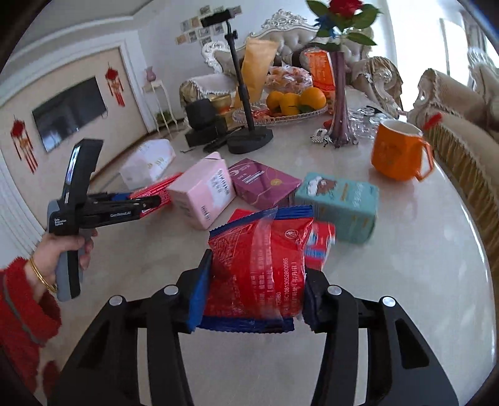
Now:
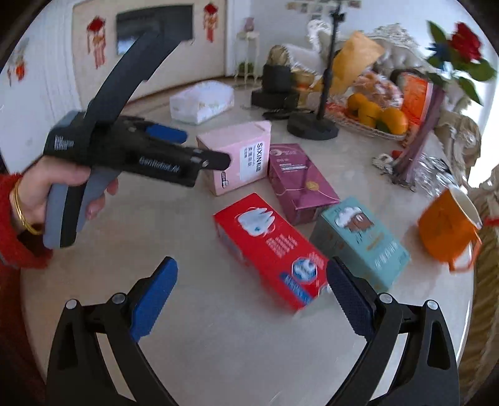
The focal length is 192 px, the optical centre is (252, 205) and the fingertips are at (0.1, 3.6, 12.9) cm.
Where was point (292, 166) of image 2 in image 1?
[252, 176]
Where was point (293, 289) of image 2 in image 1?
[307, 254]
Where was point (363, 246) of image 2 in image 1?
[337, 199]
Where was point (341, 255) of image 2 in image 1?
[326, 215]
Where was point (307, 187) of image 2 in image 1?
[273, 185]
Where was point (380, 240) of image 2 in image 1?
[348, 188]
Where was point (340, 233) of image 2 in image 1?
[315, 199]
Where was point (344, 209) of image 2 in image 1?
[309, 183]
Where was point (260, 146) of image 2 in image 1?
[220, 173]
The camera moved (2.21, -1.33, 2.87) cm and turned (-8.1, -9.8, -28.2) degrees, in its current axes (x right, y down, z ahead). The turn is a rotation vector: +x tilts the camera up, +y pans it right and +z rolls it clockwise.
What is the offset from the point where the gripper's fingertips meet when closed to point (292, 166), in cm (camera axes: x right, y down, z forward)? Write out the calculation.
Match in image 1: (252, 176)
Lens distortion: too large to triangulate
Depth ≈ 22.4 cm
Right of the camera ≈ 4.8 cm
Down from the camera ≈ -4.7 cm
From the fingertips = (right, down, depth) - fingertips = (4.8, -4.7, 22.4) - (0.1, 3.6, 12.9) = (4.7, -8.3, 9.5) cm
Between the fingers? no
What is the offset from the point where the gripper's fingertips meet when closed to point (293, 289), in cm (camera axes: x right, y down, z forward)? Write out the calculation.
Match in image 1: (307, 254)
Lens distortion: too large to triangulate
Depth ≈ 11.2 cm
Right of the camera ≈ 2.6 cm
Down from the camera ≈ 5.4 cm
From the fingertips = (right, down, depth) - fingertips = (2.6, 5.4, 11.2) - (0.1, 3.6, 12.9) = (2.5, 1.8, -1.7) cm
Between the fingers? maybe
